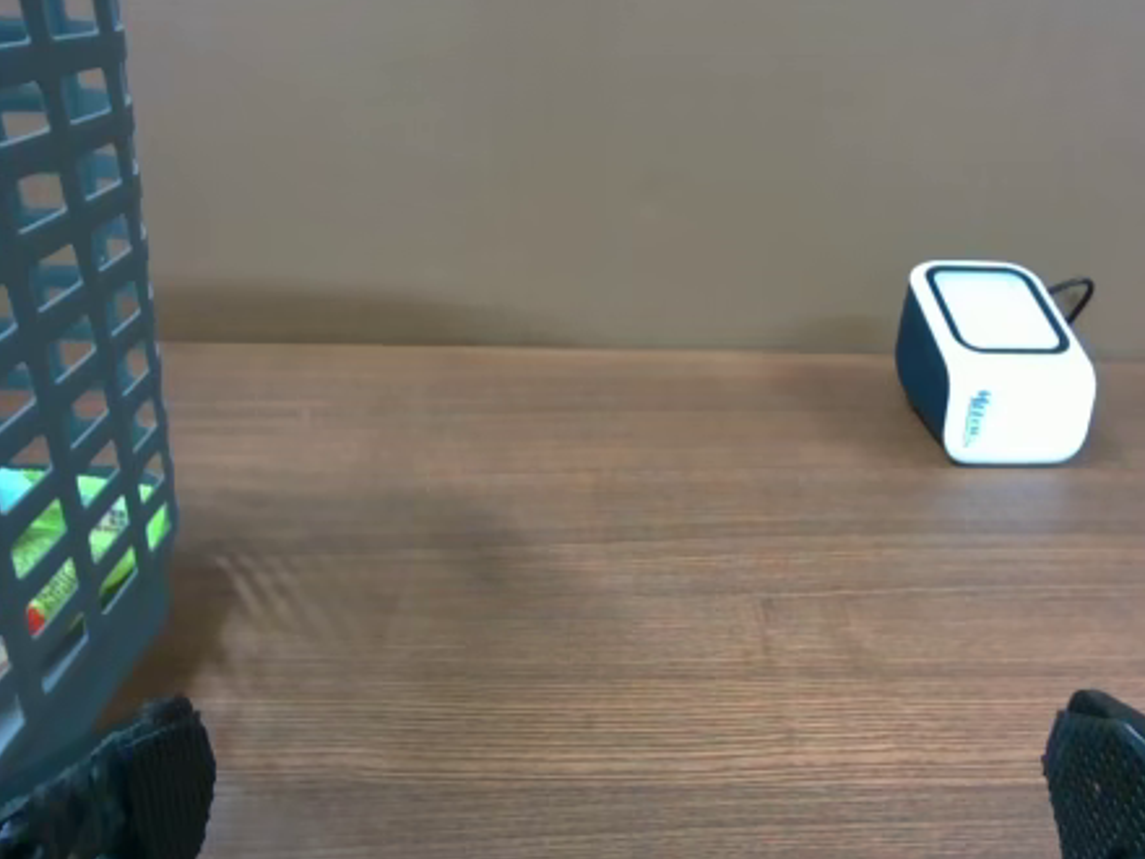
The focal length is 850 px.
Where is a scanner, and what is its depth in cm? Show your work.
Pixel: (995, 363)
Endpoints: (896, 363), (1091, 363)
Size in the image = 1091 - 896 = 195 px
True size ≈ 11.5 cm
Distance from the camera = focal length × true size / size in the image = 850 × 11.5 / 195 = 50.1 cm
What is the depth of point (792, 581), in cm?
39.9
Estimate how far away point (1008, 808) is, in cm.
29.4
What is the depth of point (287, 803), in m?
0.29
